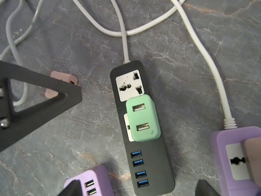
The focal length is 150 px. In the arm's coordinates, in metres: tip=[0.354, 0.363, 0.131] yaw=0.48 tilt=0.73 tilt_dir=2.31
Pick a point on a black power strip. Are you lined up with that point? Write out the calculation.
Black power strip: at (151, 171)
Going straight down, the gripper lands at: (153, 165)
Gap right in the picture ≈ -0.003 m
Gap up in the picture ≈ -0.005 m
Picture right, in the arm's axes = (cos(yaw), sin(yaw)) = (cos(0.48), sin(0.48)) = (0.887, 0.462)
Picture up, in the arm's axes = (-sin(yaw), cos(yaw)) = (-0.462, 0.887)
Move = gap right × picture right + gap up × picture up = -0.003 × (0.887, 0.462) + (-0.005) × (-0.462, 0.887) = (0.000, -0.006) m
Target = tip + move = (0.354, 0.363) + (0.000, -0.006) = (0.354, 0.357) m
Length of the move = √(0.000² + (-0.006)²) = 0.006 m
Lined up (within 0.02 m)? 0.006 < 0.02, so yes
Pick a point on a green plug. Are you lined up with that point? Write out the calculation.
Green plug: at (143, 119)
Going straight down, the gripper lands at: (153, 165)
Gap right in the picture ≈ -0.002 m
Gap up in the picture ≈ 0.045 m
Picture right, in the arm's axes = (cos(yaw), sin(yaw)) = (cos(0.48), sin(0.48)) = (0.887, 0.462)
Picture up, in the arm's axes = (-sin(yaw), cos(yaw)) = (-0.462, 0.887)
Move = gap right × picture right + gap up × picture up = -0.002 × (0.887, 0.462) + 0.045 × (-0.462, 0.887) = (-0.023, 0.039) m
Target = tip + move = (0.354, 0.363) + (-0.023, 0.039) = (0.331, 0.402) m
Length of the move = √((-0.023)² + 0.039²) = 0.045 m
Lined up (within 0.02 m)? 0.045 ≥ 0.02, so no
